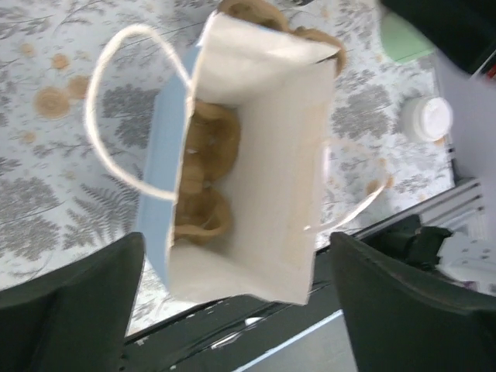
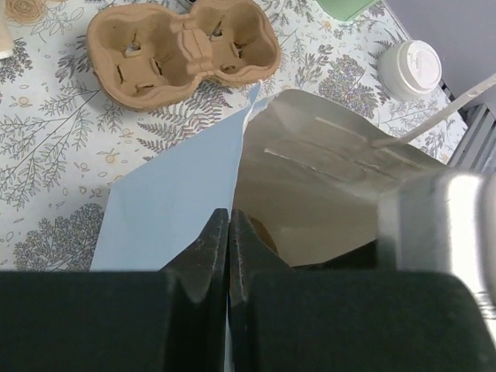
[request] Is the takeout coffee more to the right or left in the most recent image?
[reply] right
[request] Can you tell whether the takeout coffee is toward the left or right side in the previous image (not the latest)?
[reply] right
